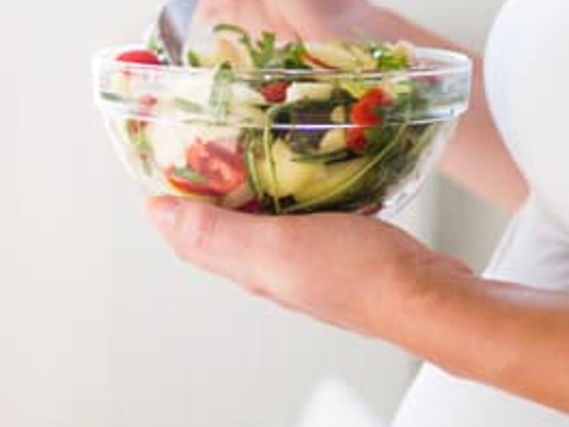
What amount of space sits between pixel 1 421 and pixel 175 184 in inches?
54.8

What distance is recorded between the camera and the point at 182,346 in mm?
1921

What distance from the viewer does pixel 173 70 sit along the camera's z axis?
68 cm

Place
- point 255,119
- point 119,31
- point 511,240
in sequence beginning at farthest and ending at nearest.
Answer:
point 119,31 > point 511,240 > point 255,119

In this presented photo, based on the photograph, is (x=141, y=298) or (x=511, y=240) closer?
(x=511, y=240)

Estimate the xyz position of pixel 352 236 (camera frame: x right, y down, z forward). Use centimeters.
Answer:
(3, 1, 65)

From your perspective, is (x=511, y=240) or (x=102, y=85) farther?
(x=511, y=240)

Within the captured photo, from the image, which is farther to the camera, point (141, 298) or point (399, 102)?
point (141, 298)

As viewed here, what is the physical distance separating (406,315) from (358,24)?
1.27 feet

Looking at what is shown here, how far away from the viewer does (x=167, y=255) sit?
1884 millimetres

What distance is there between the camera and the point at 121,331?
6.26ft

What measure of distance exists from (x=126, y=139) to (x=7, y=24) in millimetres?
1198

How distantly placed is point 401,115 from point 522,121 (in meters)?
0.09

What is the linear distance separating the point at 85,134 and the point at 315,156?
1.28 meters

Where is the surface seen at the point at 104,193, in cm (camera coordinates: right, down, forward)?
(-25, -3, 193)

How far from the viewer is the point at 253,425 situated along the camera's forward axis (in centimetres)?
198

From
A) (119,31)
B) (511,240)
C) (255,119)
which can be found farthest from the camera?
(119,31)

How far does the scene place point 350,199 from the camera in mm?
705

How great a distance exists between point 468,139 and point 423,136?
0.25 meters

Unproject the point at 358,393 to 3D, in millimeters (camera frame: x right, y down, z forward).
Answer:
(104, 257, 1996)

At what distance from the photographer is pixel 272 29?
99cm

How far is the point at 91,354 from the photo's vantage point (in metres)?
1.99

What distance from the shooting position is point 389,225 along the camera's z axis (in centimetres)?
67
